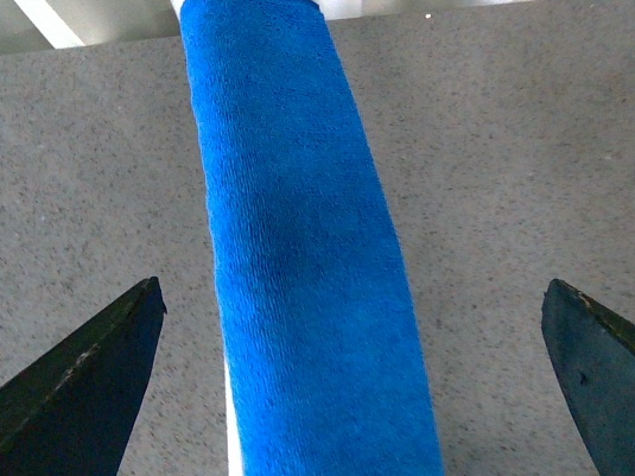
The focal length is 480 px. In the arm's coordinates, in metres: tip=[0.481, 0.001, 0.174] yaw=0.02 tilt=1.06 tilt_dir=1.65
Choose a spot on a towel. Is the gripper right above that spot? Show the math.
Towel: pixel (330, 384)
Spot straight below the gripper: (349, 389)
Offset right in the image: about -0.008 m
Offset up in the image: about 0.002 m
Image right, in the arm's axes = (cos(yaw), sin(yaw)) = (cos(0.02), sin(0.02)) = (1.000, 0.020)
Image up, in the arm's axes = (-sin(yaw), cos(yaw)) = (-0.020, 1.000)
Move = offset right * image right + offset up * image up = -0.008 * (1.000, 0.020) + 0.002 * (-0.020, 1.000) = (-0.008, 0.002) m
Target = tip + move = (0.481, 0.001) + (-0.008, 0.002) = (0.473, 0.003) m
Distance to move = sqrt((-0.008)^2 + 0.002^2) = 0.008 m
Lined up (within 0.02 m)? 0.008 < 0.02, so yes
